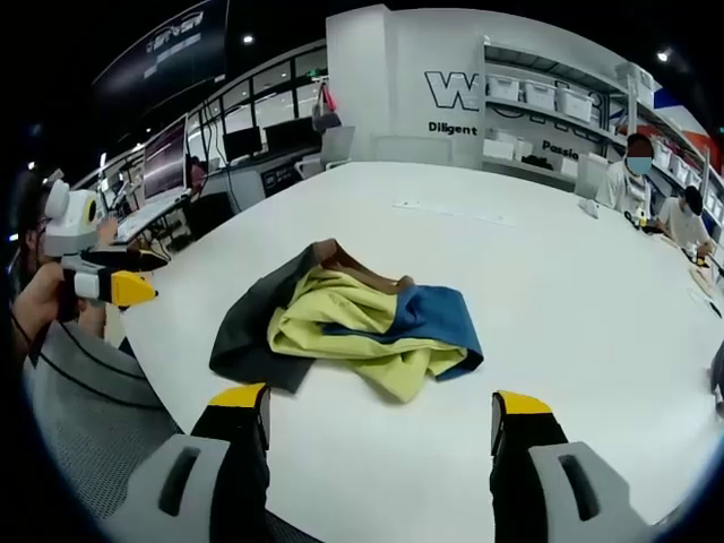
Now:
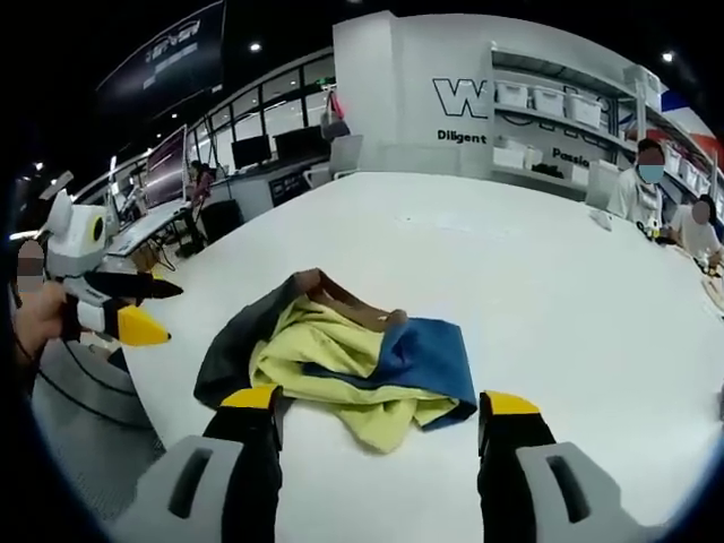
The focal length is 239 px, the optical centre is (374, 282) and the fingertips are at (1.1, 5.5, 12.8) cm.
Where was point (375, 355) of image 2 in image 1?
[391, 312]
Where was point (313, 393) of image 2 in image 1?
[334, 351]
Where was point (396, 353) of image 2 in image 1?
[409, 311]
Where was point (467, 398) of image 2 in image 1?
[474, 348]
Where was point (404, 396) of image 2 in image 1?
[419, 346]
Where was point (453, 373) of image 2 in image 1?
[459, 329]
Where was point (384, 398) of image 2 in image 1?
[401, 349]
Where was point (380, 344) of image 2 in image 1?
[395, 303]
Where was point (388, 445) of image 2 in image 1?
[407, 393]
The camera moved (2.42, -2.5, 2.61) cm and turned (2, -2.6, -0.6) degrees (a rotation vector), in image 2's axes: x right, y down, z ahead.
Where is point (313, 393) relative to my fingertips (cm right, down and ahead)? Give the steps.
Same point in image 1: (334, 351)
Lens distortion: too large to triangulate
Estimated depth ≈ 18.4 cm
Right of the camera ≈ -5.2 cm
Down from the camera ≈ 9.4 cm
From the fingertips = (right, down, depth) - fingertips = (-5.2, 9.4, 18.4) - (1.1, 5.5, 12.8) = (-6.3, 3.9, 5.6) cm
Between the fingers? no
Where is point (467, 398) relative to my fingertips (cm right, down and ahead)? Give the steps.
Same point in image 1: (474, 348)
Lens distortion: too large to triangulate
Estimated depth ≈ 16.6 cm
Right of the camera ≈ 7.5 cm
Down from the camera ≈ 9.3 cm
From the fingertips = (right, down, depth) - fingertips = (7.5, 9.3, 16.6) - (1.1, 5.5, 12.8) = (6.4, 3.8, 3.8) cm
Between the fingers? no
